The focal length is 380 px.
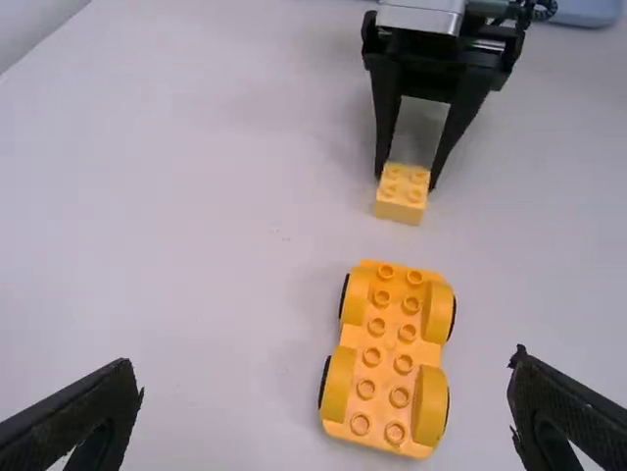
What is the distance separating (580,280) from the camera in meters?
0.24

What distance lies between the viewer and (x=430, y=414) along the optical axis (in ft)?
0.55

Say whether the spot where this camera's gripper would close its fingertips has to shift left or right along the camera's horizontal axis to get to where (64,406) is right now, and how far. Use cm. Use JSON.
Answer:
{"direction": "left", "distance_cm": 4.8}

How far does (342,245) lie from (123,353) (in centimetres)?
14.4

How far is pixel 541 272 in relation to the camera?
0.24 m

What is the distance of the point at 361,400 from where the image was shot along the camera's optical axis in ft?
0.59

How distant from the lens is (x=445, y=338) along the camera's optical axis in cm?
19.5

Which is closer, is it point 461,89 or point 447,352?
point 447,352

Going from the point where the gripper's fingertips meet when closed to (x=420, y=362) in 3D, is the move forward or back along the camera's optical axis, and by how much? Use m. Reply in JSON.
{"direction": "forward", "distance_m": 0.095}

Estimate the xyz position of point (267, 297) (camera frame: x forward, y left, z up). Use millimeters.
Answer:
(232, 33, -35)

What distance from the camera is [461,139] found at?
1.004ft

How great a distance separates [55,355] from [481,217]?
0.28 m

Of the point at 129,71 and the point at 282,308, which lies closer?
the point at 282,308

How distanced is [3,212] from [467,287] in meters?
0.32

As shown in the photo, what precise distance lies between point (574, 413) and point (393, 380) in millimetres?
121

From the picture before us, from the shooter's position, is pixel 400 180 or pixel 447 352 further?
pixel 400 180

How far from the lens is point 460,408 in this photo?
0.648ft

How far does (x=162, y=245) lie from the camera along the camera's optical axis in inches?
9.97

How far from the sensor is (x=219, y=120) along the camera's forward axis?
320 mm

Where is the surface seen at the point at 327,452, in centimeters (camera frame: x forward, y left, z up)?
(18.7, -0.3, -10.5)

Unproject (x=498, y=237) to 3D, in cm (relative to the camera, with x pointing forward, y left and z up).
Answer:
(25.5, -11.8, 0.1)

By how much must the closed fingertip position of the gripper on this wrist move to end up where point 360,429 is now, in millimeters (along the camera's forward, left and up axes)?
(79, -17, -52)

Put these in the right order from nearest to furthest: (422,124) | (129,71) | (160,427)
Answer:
(160,427), (422,124), (129,71)

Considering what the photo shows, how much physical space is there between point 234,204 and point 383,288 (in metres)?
0.13

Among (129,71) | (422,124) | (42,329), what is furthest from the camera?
(129,71)

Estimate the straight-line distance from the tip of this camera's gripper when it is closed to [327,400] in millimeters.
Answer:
88

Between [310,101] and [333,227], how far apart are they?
134 mm
